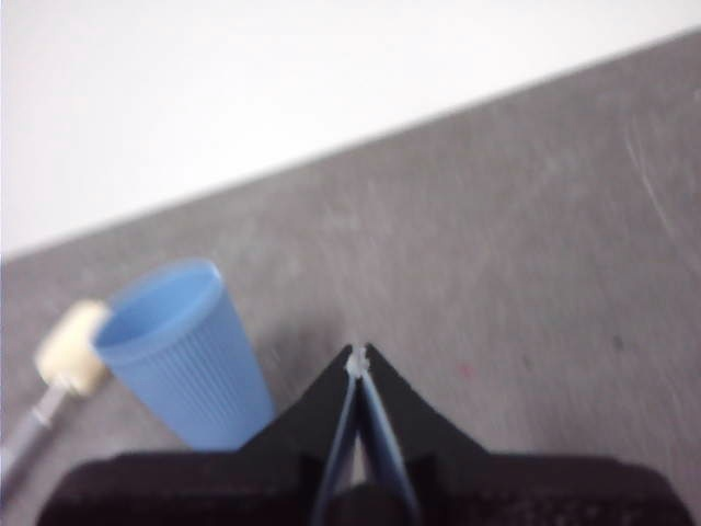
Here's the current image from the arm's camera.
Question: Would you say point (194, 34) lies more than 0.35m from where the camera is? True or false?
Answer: True.

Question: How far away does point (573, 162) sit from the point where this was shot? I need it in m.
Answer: Around 0.485m.

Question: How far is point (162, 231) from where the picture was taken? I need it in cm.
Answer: Around 74.6cm.

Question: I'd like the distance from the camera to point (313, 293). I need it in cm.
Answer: Around 45.4cm.

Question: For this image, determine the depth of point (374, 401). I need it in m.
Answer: Around 0.091m.

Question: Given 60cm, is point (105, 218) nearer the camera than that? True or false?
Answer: False.

